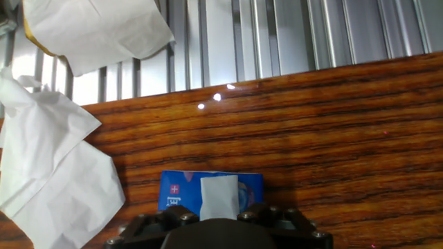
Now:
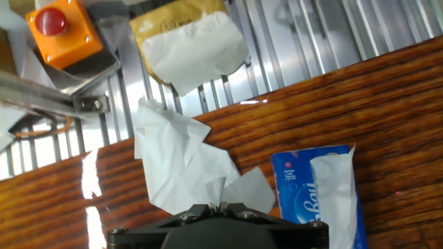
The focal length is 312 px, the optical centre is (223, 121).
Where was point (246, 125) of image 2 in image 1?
[149, 128]
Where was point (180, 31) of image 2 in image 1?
out of view
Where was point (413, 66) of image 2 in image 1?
[378, 87]
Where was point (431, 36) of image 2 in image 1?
[409, 53]
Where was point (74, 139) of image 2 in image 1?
out of view
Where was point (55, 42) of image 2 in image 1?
out of view
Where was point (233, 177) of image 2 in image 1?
[109, 195]
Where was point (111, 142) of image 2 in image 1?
out of view
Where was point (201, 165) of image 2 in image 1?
[72, 170]
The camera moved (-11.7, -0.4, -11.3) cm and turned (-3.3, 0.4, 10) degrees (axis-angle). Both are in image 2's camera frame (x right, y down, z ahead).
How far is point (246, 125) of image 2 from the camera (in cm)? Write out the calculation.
In image 1: (149, 128)
Lens distortion: small
Without the rotation = (149, 128) rotated by (3.3, -0.4, -10) degrees = (148, 123)
Shift in x = 148 - 246 = -98 px
Pixels from centre = 148 - 223 = -75 px
Depth = (focal length × move right - pixels from centre × move ahead) / shift = (312 × (-11.7) - (-75) × (-11.3)) / (-98) = (-3650.4 - 847.5) / (-98) = -4497.9 / (-98) = 45.9 cm
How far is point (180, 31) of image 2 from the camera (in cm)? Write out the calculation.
In image 1: out of view, so can't triangulate
Estimated depth ≈ 42.5 cm
